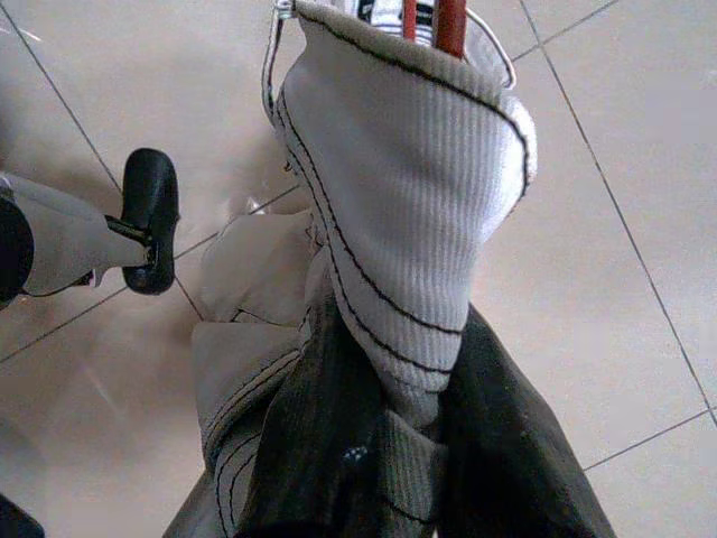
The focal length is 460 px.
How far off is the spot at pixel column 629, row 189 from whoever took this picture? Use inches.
Approx. 24.8 in.
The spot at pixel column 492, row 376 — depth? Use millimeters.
Approx. 61 mm.
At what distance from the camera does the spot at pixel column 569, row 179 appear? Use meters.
Approx. 0.627 m.
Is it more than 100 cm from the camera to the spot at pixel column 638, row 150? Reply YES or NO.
NO.
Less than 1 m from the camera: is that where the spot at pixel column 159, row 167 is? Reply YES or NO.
YES.
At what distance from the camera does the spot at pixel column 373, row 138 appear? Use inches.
Approx. 2.4 in.
